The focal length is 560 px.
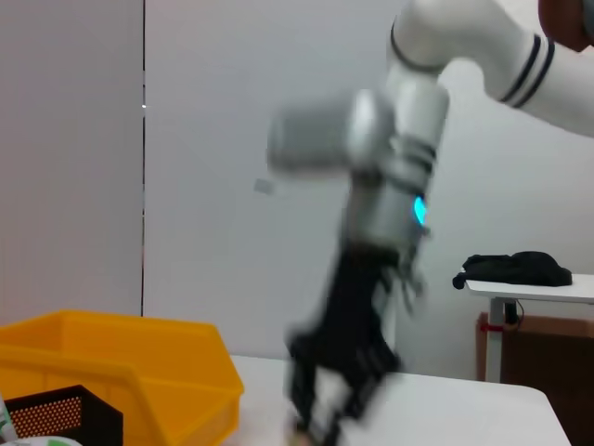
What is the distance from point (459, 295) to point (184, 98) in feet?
6.797

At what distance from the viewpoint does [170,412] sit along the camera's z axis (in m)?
0.555

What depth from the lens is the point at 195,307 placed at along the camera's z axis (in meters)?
0.884

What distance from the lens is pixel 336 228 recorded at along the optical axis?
831 millimetres

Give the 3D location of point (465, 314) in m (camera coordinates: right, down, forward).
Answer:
(0.810, 0.413, 2.639)

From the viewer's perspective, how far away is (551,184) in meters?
2.512

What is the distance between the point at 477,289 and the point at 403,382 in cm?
126.4

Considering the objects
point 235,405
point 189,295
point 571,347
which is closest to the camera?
point 235,405

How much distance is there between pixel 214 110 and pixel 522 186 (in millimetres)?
2034

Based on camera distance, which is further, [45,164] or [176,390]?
[45,164]

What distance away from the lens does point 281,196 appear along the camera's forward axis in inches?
33.21

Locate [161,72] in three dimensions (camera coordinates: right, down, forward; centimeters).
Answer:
(-19.7, -23.5, 87.1)

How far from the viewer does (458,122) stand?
256.7 cm

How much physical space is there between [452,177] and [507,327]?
76.3cm

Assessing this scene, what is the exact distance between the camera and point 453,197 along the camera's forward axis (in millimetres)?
2603

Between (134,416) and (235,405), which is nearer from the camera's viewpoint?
(134,416)

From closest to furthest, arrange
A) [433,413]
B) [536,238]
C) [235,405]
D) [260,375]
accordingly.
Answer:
[235,405] < [433,413] < [260,375] < [536,238]

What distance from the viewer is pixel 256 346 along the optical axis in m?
0.868

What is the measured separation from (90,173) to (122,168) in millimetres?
75

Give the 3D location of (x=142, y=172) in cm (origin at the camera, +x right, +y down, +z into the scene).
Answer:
(-23.1, -8.3, 88.4)

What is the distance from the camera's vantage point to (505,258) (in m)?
2.085

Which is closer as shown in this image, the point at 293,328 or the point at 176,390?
the point at 176,390

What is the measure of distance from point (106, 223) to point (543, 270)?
63.98 inches
